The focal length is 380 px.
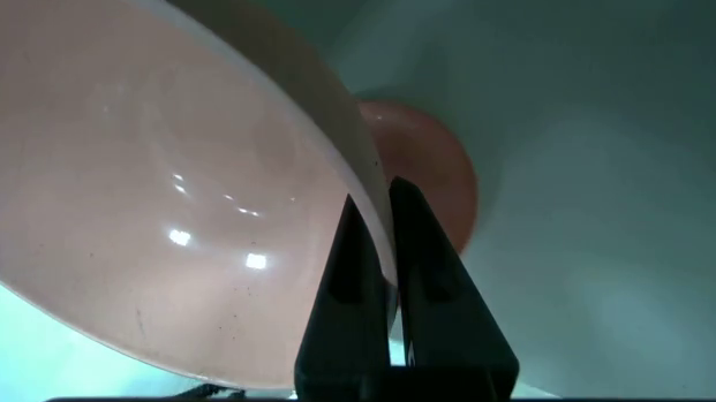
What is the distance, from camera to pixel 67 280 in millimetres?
144

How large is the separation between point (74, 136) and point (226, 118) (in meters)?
0.06

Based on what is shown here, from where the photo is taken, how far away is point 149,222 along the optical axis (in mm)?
159

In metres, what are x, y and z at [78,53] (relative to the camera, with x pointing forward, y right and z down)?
(0.117, -0.087, -0.046)

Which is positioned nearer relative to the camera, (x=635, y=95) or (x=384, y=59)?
(x=635, y=95)

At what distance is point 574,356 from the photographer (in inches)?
7.37

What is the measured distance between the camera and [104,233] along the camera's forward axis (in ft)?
0.50

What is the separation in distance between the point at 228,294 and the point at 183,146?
64 mm

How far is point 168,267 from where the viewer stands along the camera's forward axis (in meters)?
0.16

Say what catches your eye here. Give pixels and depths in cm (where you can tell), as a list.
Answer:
- pale pink bowl [164, 221]: 16.1 cm
- darker red bowl [435, 174]

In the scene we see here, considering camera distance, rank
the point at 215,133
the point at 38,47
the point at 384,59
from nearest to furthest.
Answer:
the point at 38,47
the point at 215,133
the point at 384,59

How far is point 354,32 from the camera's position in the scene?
323 millimetres

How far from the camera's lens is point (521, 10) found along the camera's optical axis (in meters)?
0.28

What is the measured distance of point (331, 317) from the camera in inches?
2.88

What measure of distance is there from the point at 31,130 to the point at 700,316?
29.1cm

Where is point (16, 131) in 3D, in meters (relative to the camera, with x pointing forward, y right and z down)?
(0.125, -0.113, -0.023)

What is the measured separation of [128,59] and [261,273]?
9.3cm

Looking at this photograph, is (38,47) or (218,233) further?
(218,233)
